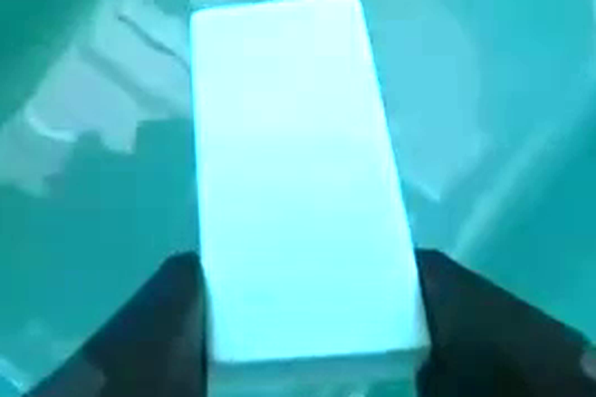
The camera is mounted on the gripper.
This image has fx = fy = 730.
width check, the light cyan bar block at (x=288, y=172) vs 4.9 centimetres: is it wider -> no
